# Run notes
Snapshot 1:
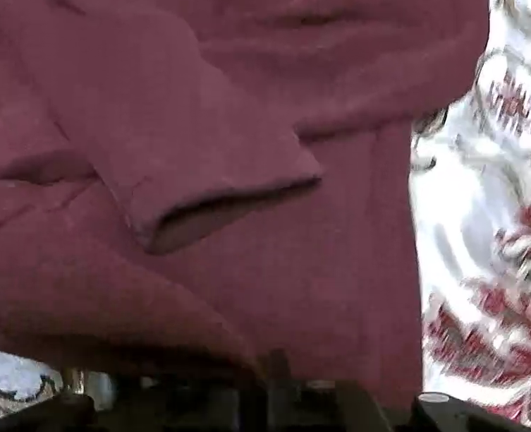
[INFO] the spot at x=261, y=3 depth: 30.9 cm.
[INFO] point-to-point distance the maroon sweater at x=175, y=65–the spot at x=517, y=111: 20.6 cm.
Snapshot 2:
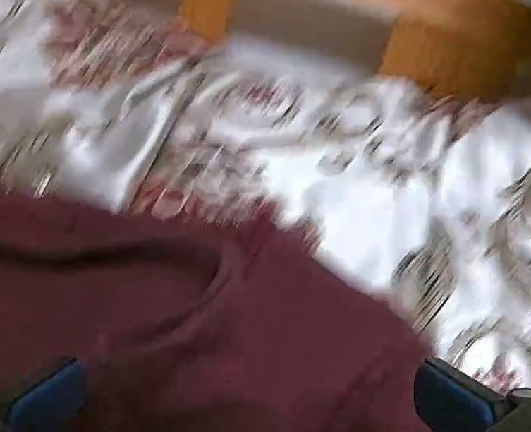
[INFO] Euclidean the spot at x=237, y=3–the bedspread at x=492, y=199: 28.9 cm.
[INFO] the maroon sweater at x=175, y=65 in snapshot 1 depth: 26.0 cm.
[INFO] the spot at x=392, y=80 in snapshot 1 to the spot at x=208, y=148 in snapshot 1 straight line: 12.1 cm.
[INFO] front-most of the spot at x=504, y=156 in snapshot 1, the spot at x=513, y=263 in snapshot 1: The spot at x=513, y=263 in snapshot 1.
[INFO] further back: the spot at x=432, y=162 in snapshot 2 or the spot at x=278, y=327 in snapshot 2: The spot at x=432, y=162 in snapshot 2.
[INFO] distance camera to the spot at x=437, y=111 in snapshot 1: 28.1 cm.
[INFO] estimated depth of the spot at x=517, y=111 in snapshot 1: 29.5 cm.
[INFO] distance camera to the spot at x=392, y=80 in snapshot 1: 28.3 cm.
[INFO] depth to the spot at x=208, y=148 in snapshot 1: 22.6 cm.
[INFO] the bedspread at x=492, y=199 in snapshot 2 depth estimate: 30.5 cm.
